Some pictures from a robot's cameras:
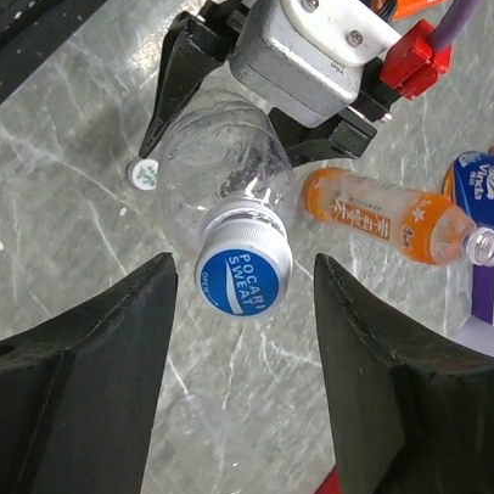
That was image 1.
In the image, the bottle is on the right.
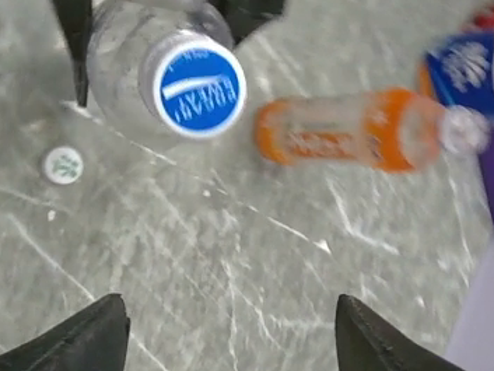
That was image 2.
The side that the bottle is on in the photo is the right.
